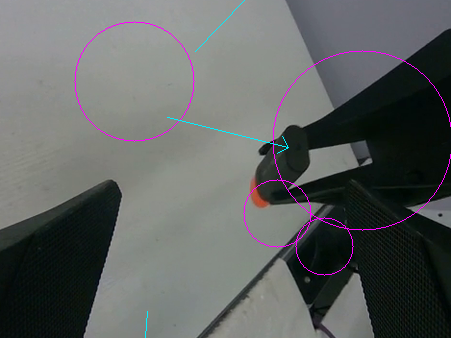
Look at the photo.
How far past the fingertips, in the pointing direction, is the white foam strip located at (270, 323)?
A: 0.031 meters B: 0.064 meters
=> B
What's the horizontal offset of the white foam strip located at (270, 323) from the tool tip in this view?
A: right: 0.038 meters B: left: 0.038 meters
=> A
